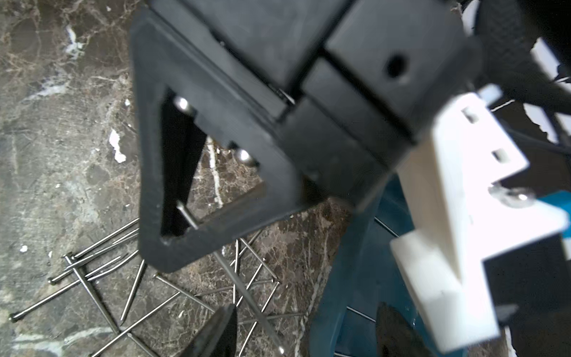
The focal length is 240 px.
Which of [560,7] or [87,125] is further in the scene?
[87,125]

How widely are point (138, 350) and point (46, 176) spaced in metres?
0.15

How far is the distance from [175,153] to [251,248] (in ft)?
0.61

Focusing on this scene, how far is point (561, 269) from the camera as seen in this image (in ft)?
0.21

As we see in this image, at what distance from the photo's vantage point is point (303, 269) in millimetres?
271

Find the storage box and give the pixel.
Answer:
(357, 284)

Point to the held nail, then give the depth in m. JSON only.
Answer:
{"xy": [257, 310], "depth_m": 0.242}

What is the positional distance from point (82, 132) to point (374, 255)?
0.33 meters

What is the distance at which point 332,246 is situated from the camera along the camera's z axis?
28.9 cm

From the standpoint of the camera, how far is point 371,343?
277mm

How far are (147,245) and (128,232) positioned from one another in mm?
155

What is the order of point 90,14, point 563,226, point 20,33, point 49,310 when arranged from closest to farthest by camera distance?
1. point 563,226
2. point 49,310
3. point 20,33
4. point 90,14

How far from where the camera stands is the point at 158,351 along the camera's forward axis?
21.4cm

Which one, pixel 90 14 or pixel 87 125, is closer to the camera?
pixel 87 125

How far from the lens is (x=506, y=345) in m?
0.36

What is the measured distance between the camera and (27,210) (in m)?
0.21

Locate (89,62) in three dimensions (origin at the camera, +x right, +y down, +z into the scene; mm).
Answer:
(-186, -103, 245)

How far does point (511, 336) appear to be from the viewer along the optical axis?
37.2 cm

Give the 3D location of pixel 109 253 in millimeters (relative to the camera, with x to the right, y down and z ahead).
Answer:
(-149, 60, 218)
